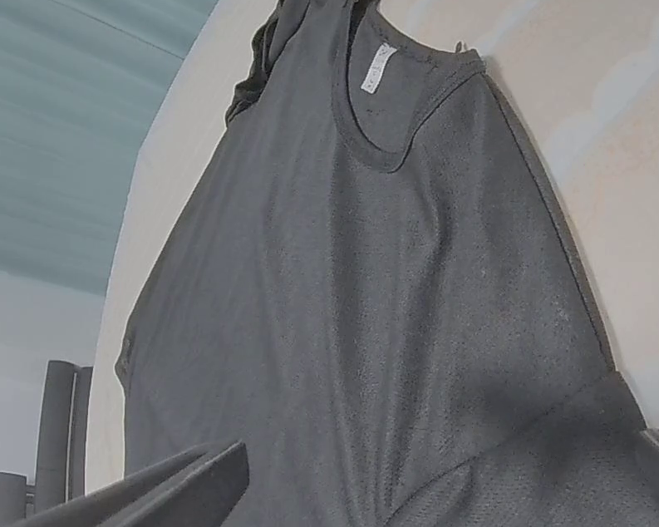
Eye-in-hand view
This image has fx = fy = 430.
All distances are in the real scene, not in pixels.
(1) Please determine how far apart the spot at column 87, row 64 and the spot at column 468, row 426 are.
Solution: 204.8 centimetres
(2) How far is the spot at column 60, row 371 from where the picture was taken?
Solution: 223.2 centimetres
(3) what is distance between the spot at column 645, row 194 and the spot at column 60, row 371
Solution: 271.9 centimetres
